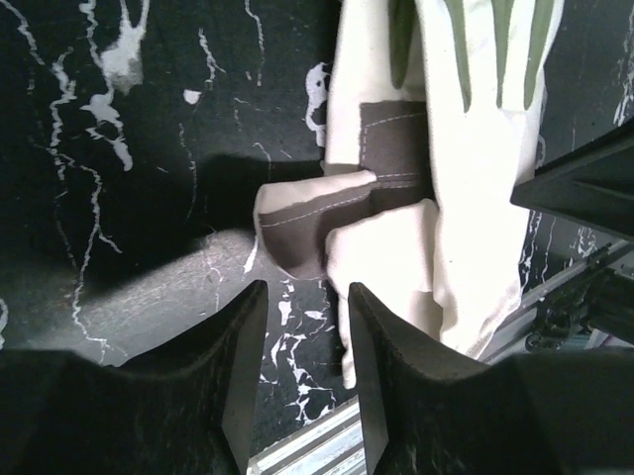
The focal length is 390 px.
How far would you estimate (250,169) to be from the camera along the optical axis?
6.55 inches

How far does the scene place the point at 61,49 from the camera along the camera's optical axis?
0.120 metres

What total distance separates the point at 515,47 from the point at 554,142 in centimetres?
14.4

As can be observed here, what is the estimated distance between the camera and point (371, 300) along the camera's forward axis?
120 millimetres

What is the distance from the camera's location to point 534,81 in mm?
195

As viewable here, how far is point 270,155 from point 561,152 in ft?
0.828

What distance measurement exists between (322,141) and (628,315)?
0.375 metres

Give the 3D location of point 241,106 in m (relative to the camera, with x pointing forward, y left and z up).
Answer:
(0.156, 0.027, 0.054)

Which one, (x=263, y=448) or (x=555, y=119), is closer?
(x=263, y=448)

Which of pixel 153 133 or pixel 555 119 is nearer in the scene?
pixel 153 133

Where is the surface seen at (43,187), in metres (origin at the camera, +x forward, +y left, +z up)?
(0.129, 0.089, 0.018)

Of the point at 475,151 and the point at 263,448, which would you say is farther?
the point at 263,448

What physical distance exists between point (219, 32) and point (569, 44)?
248mm

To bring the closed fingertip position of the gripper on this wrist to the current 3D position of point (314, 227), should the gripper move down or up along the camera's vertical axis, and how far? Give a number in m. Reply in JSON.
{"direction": "up", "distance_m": 0.025}

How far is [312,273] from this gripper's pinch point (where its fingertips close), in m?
0.034

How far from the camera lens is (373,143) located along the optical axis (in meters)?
0.186

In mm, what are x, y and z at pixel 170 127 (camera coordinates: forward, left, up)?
(144, 52, 43)

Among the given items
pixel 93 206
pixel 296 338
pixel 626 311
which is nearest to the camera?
pixel 93 206

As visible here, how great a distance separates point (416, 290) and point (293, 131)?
112mm

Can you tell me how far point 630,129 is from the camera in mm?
229

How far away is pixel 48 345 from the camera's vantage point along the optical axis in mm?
145

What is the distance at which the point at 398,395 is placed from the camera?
6.5 cm

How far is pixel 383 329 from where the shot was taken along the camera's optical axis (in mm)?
94

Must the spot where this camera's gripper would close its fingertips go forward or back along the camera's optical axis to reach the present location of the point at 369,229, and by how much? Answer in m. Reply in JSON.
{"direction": "forward", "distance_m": 0.033}

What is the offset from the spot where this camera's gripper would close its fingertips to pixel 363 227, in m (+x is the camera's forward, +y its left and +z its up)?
(0.031, -0.026, 0.025)

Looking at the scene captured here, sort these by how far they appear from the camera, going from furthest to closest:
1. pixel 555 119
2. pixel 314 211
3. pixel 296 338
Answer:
pixel 555 119
pixel 296 338
pixel 314 211

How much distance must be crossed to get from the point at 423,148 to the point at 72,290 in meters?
0.167
